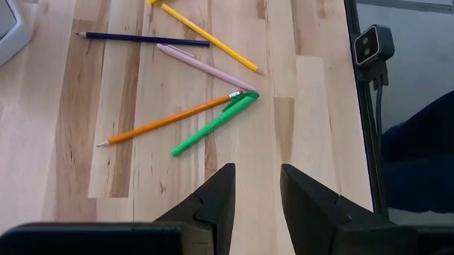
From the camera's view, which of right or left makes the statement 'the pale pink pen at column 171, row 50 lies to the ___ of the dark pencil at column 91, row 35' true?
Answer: Right.
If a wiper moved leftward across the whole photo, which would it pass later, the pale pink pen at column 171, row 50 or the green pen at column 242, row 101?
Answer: The pale pink pen.
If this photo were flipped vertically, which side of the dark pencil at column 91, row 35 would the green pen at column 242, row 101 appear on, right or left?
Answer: Right.
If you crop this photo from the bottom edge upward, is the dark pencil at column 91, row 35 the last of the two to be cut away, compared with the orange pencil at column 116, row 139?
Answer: Yes.
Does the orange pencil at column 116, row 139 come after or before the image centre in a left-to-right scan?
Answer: Before.
